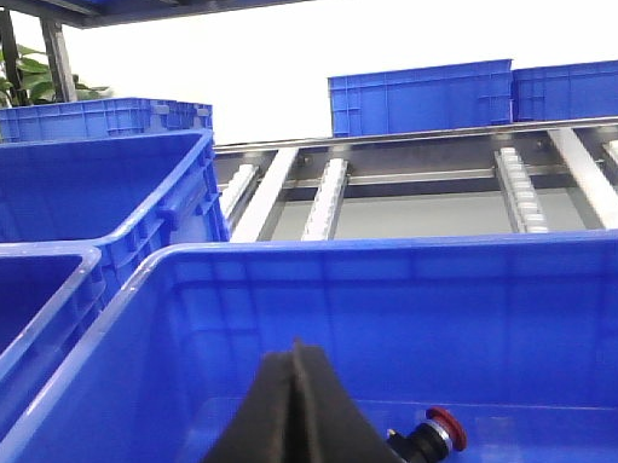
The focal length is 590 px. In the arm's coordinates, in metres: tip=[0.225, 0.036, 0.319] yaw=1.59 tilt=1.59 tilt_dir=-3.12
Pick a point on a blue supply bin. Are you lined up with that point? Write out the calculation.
Blue supply bin: at (539, 335)
Spot straight below the gripper: below the picture
Offset right in the picture ≈ 0.170 m
Offset up in the picture ≈ 0.317 m
Picture right, in the arm's axes = (cos(yaw), sin(yaw)) = (cos(1.59), sin(1.59)) = (-0.019, 1.000)
Picture up, in the arm's axes = (-sin(yaw), cos(yaw)) = (-1.000, -0.019)
Move = offset right × picture right + offset up × picture up = 0.170 × (-0.019, 1.000) + 0.317 × (-1.000, -0.019) = (-0.320, 0.164) m
Target = tip + move = (0.225, 0.036) + (-0.320, 0.164) = (-0.095, 0.200) m
Length of the move = √((-0.320)² + 0.164²) = 0.360 m
Lined up (within 0.02 m)? 0.360 ≥ 0.02, so no
